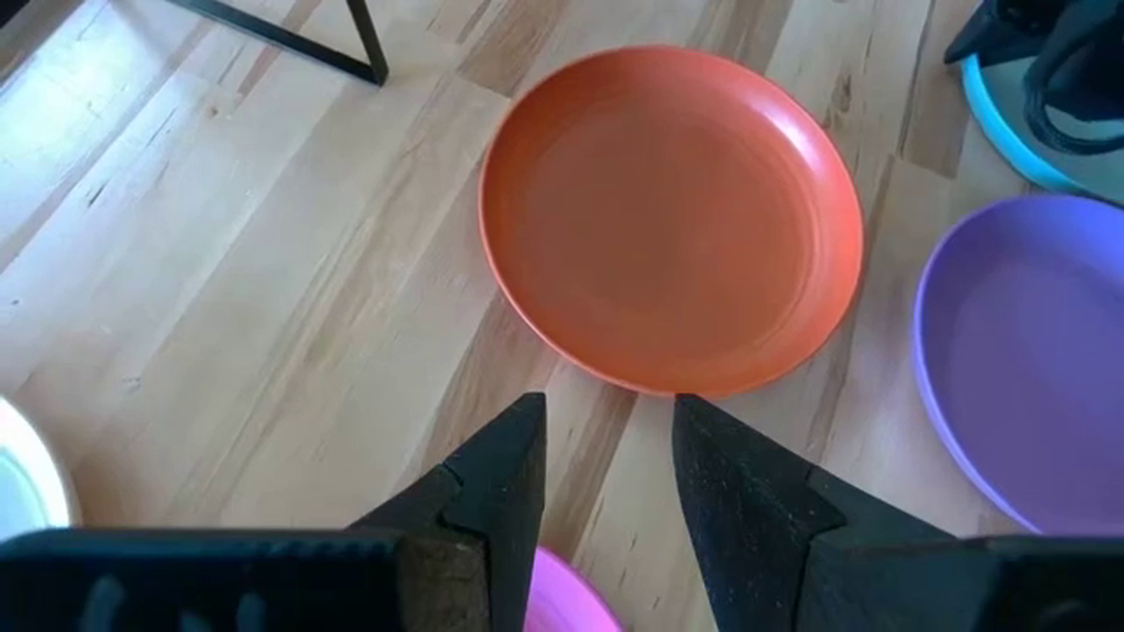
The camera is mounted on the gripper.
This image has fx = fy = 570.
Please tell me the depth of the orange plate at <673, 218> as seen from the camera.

31.5 centimetres

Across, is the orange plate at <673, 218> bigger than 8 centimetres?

Yes

